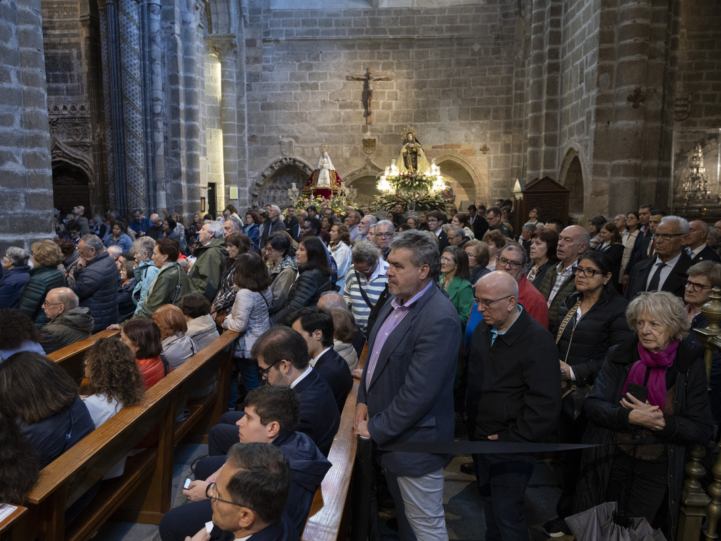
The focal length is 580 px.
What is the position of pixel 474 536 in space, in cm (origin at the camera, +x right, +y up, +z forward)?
(63, -147, 324)

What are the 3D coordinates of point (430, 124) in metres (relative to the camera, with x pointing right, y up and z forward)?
(2.10, 4.41, 17.76)

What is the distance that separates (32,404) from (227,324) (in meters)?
2.10

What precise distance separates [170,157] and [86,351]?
8339mm

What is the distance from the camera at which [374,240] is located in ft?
20.9

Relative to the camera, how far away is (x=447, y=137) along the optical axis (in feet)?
58.1

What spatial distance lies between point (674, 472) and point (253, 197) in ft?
53.4

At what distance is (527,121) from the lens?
14724 mm

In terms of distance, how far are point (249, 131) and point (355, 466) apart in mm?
16286

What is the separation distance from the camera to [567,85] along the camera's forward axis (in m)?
12.3

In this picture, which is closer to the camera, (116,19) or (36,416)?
(36,416)

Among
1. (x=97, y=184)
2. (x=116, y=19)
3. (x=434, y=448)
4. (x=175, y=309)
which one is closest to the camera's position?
(x=434, y=448)

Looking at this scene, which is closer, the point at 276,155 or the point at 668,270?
the point at 668,270

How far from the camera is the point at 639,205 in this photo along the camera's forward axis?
9.61m

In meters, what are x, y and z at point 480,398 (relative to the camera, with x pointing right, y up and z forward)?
(0.57, -0.61, 2.81)

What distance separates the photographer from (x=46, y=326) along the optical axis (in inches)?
168

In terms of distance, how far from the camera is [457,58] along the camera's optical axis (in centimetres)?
1751

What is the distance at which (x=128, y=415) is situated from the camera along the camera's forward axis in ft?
9.47

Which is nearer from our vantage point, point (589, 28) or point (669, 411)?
point (669, 411)

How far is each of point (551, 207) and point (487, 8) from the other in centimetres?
939

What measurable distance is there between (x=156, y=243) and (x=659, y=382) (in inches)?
161

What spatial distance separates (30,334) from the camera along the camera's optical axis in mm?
3479

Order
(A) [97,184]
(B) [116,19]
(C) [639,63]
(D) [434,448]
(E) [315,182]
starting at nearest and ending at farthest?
(D) [434,448]
(C) [639,63]
(B) [116,19]
(A) [97,184]
(E) [315,182]
